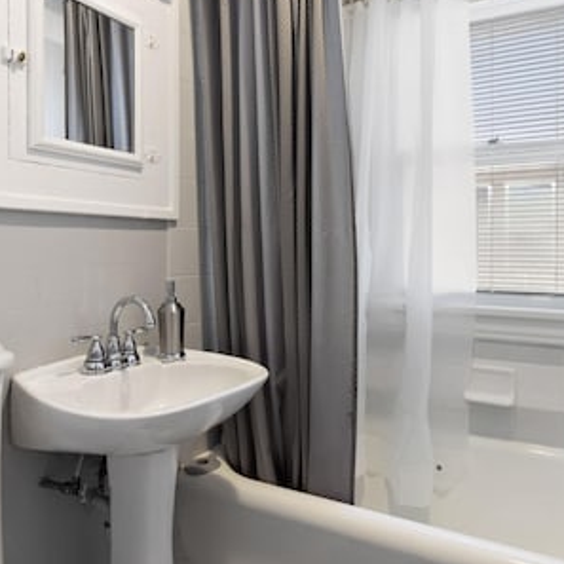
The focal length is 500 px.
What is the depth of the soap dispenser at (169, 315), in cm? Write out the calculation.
Edge pixels: (171, 279), (170, 360)
Real size: about 21.7 cm
Apparent size = sqrt((171 - 170)^2 + (360 - 279)^2) = 81 px
Distance = focal length * real size / apparent size = 500 * 21.7 / 81 = 134.0 cm
